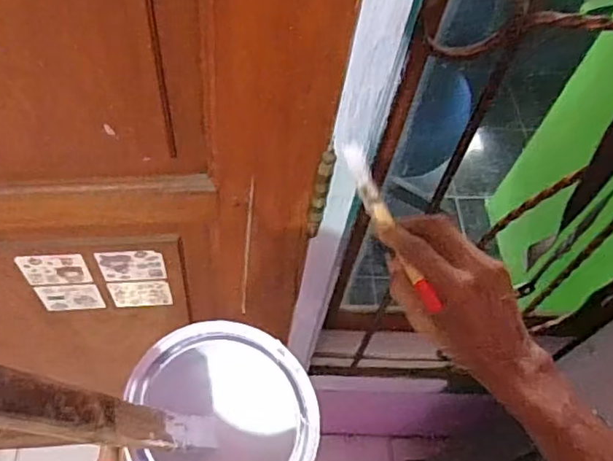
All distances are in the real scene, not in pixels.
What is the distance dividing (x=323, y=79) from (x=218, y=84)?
3.30 inches

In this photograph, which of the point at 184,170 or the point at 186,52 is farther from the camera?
the point at 184,170

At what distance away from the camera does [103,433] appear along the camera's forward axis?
9.92 inches

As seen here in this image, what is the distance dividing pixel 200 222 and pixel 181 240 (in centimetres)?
4.1

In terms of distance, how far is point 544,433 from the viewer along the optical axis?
42.6 cm

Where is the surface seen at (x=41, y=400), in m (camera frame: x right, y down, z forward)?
(-0.103, 0.066, 0.223)

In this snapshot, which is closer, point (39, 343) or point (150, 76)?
point (150, 76)

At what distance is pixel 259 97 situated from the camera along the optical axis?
18.88 inches

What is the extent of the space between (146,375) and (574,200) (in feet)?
1.69

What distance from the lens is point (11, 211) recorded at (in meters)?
0.57

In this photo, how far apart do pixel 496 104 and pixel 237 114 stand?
0.65 metres

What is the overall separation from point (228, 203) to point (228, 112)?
12.6 centimetres

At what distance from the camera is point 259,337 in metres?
0.34

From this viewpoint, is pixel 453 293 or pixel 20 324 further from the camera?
pixel 20 324

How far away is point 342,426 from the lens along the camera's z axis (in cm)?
141.8

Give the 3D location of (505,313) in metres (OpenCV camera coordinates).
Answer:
(0.148, 0.062, 0.448)

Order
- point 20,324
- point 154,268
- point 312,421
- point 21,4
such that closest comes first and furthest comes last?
point 312,421
point 21,4
point 154,268
point 20,324

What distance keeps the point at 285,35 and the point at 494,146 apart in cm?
69.4

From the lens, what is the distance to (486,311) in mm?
438

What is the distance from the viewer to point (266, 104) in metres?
0.49

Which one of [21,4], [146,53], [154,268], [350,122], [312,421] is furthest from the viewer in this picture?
[154,268]

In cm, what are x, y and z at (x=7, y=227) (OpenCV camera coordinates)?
(-31.5, -0.3, 59.7)

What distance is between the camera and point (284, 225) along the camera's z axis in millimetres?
641
